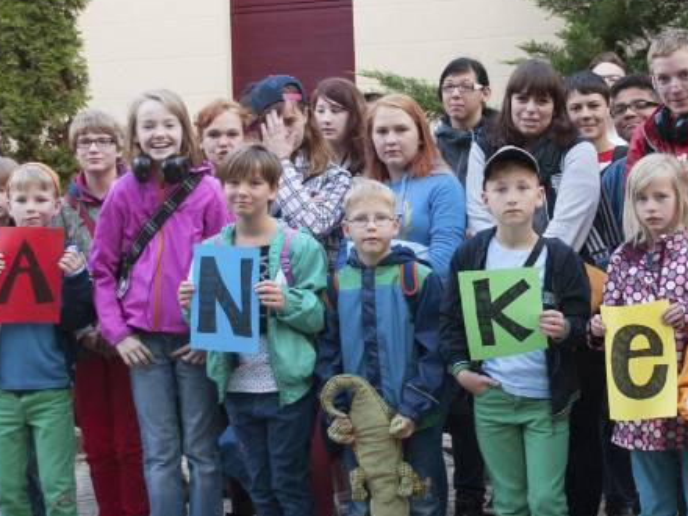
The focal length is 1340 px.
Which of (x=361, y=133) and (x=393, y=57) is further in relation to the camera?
(x=393, y=57)

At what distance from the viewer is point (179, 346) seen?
6.05m

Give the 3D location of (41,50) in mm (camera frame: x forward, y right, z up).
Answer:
(11572, -2537, 1753)

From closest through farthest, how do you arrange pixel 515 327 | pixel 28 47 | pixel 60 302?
pixel 515 327 → pixel 60 302 → pixel 28 47

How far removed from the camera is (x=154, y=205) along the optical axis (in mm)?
6214

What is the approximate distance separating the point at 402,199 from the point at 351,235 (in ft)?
1.86

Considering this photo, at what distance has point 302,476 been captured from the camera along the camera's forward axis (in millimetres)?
5731

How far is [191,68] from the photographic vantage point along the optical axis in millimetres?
13387

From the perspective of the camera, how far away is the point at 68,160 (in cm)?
1162

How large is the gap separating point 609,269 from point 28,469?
307cm

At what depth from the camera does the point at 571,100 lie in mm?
6443

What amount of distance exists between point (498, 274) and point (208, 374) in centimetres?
141

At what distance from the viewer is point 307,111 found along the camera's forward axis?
20.7 feet

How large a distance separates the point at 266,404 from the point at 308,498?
0.43m

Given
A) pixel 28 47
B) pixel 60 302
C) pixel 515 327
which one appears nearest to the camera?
pixel 515 327

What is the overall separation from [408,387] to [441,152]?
1.51 metres

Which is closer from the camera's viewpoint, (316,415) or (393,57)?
(316,415)

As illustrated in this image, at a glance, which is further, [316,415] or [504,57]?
[504,57]

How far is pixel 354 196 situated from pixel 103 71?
8.53 metres

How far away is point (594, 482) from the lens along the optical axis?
563 centimetres

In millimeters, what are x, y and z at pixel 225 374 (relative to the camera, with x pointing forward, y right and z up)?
(5802, -495, -492)

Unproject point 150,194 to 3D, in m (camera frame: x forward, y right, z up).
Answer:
(6.22, -0.87, 0.29)

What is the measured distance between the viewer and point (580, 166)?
5.75 meters
